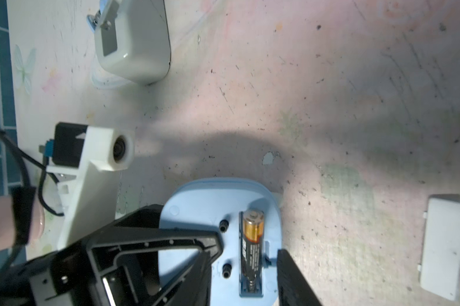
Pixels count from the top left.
Is the alarm near 207,198 less than 8cm from the gripper's fingertips? -> yes
